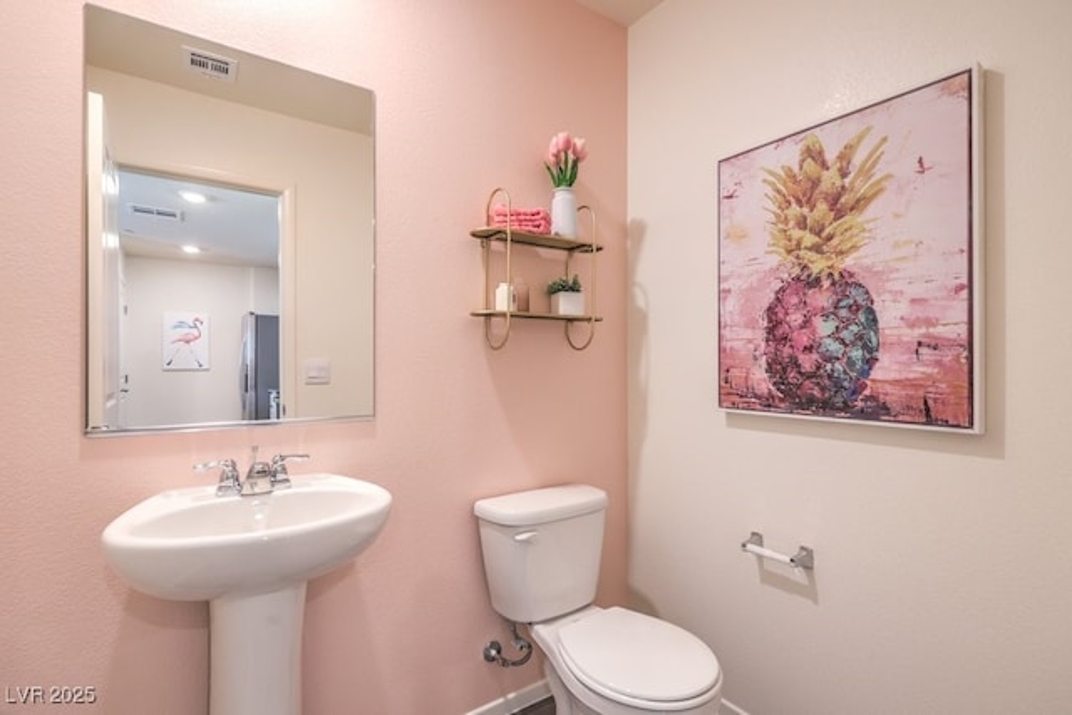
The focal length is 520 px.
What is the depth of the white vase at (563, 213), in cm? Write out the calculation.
Edge pixels: (563, 187), (563, 238)
Actual size ≈ 17.0 cm
Size in pixels = 238 - 187 = 51 px
Distance = focal length · actual size / size in pixels = 520 · 17.0 / 51 = 173.3 cm
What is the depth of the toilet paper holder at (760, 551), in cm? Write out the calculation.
Edge pixels: (741, 543), (814, 564)
Actual size ≈ 21.7 cm
Size in pixels = √((814 - 741)² + (564 - 543)²) = 76 px
Distance = focal length · actual size / size in pixels = 520 · 21.7 / 76 = 148.5 cm
